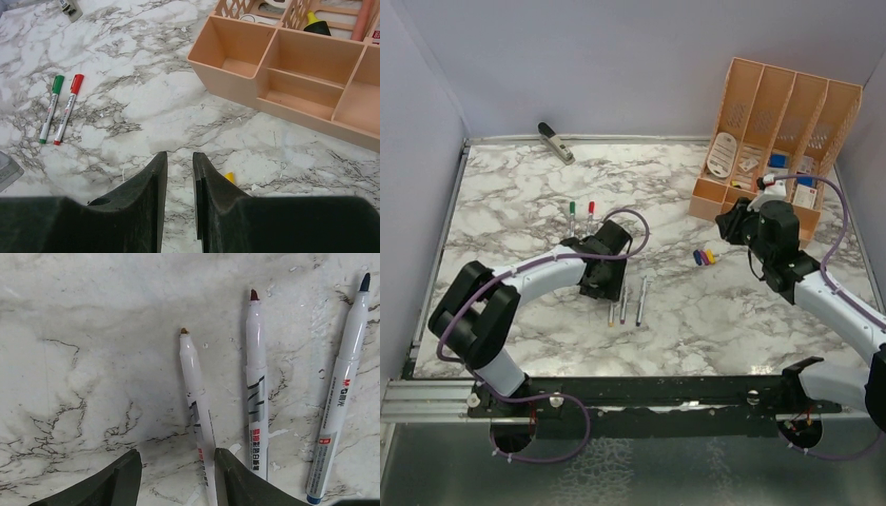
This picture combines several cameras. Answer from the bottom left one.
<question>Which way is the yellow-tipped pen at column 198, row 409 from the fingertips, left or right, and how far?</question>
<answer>Right: 0.5 in.</answer>
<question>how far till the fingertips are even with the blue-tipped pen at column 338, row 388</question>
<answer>0.7 in.</answer>
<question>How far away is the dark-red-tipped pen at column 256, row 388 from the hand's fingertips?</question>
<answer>2.1 in.</answer>
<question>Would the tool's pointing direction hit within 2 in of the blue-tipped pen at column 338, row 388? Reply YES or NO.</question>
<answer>NO.</answer>
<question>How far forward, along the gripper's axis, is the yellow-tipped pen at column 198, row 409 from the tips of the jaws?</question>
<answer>0.5 in.</answer>
